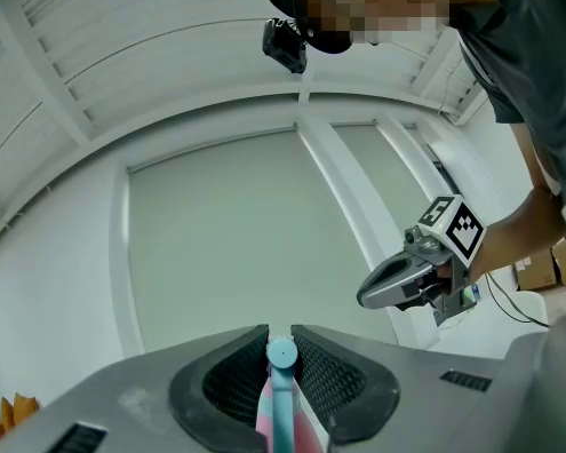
What is the distance between the spot at pixel x=371, y=171 and the spot at pixel x=292, y=200, measured point to point (millimeters)?

737

Is the spot at pixel x=206, y=307 in excess of 2000 mm from the lens? (yes/no)

no

Where along the depth axis is the spot at pixel x=279, y=145, counting from the camera (millimeters)?

1282

Quick one: depth of the spot at pixel x=292, y=200 (millimeters)?

1114

How much distance separates the camera from the spot at pixel x=285, y=246 (millimeters)?

999

Say the depth of the spot at pixel x=371, y=171. In millimeters, please.

1304

Checking: how far is the spot at pixel x=229, y=272 from my camera right now (millimeters)?

914

